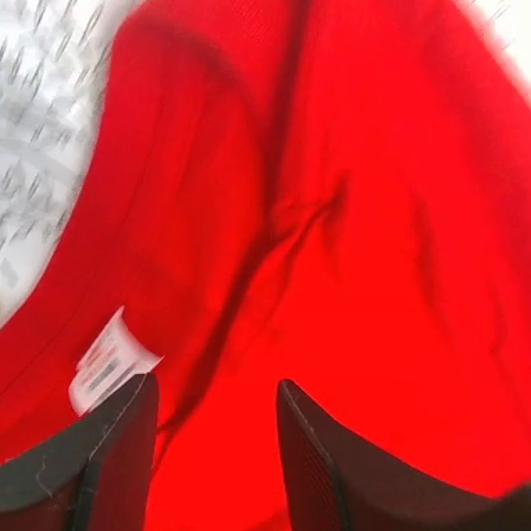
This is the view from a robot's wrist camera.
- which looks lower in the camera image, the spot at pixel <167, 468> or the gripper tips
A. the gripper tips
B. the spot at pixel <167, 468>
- B. the spot at pixel <167, 468>
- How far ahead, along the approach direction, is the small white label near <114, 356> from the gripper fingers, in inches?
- 0.6 inches
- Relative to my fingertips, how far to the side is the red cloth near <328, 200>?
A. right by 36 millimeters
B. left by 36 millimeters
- A. right by 36 millimeters
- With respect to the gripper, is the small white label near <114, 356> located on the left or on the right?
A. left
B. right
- A. left
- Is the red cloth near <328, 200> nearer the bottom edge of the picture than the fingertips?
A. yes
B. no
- B. no
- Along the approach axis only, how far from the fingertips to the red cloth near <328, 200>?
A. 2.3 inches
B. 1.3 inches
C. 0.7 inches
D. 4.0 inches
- A. 2.3 inches
